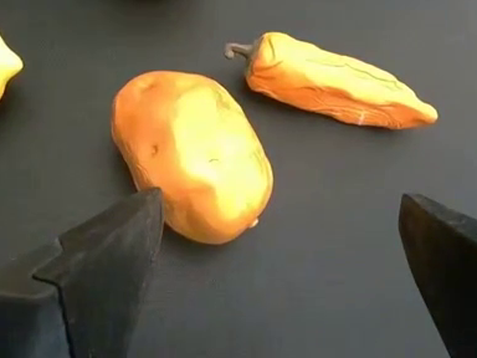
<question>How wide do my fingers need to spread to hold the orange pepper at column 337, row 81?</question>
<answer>3.8 cm</answer>
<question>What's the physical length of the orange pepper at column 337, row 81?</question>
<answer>13.7 cm</answer>
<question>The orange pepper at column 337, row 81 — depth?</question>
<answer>24.0 cm</answer>
